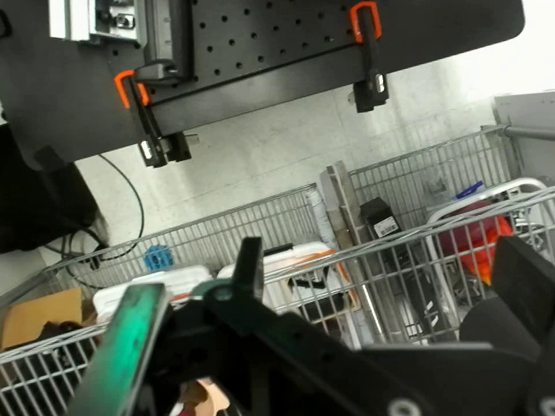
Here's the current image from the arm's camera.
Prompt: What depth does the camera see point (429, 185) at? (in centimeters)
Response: 110.5 centimeters, roughly.

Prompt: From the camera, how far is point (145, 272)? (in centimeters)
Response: Roughly 133.6 centimeters.

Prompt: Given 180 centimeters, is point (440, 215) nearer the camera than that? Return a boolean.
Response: true

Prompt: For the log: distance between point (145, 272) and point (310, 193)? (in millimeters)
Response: My estimate is 592 millimeters.

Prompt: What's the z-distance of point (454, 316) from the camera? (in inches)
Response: Maybe 40.3 inches.

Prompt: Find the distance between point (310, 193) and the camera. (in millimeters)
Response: Roughly 1105 millimeters.

